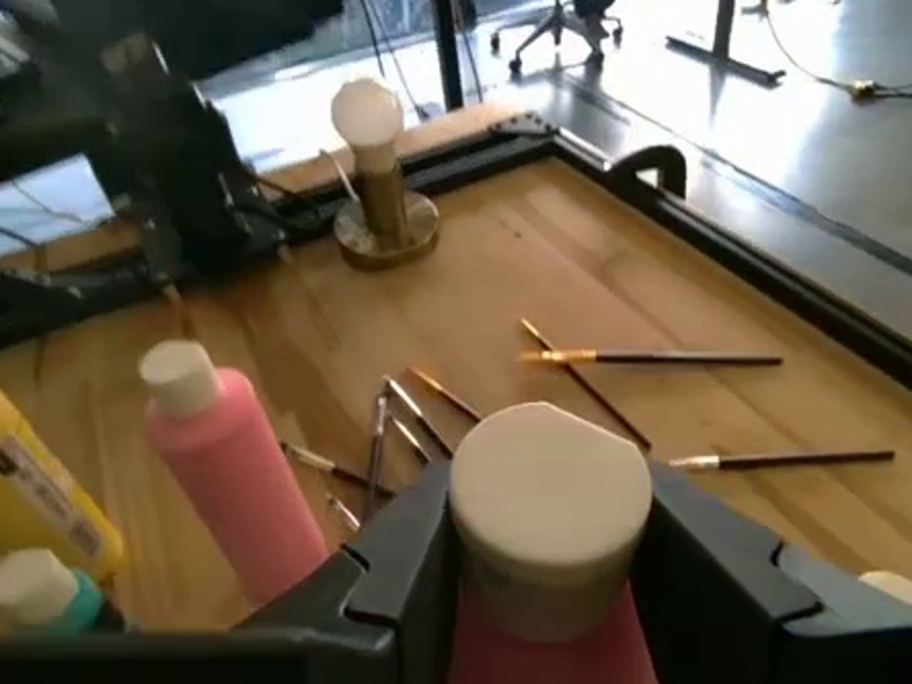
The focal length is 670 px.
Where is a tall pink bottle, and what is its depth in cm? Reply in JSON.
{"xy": [206, 418], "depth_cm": 28.3}
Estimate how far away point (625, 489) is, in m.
0.086
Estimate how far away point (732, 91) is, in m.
2.822
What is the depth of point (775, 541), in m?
0.076
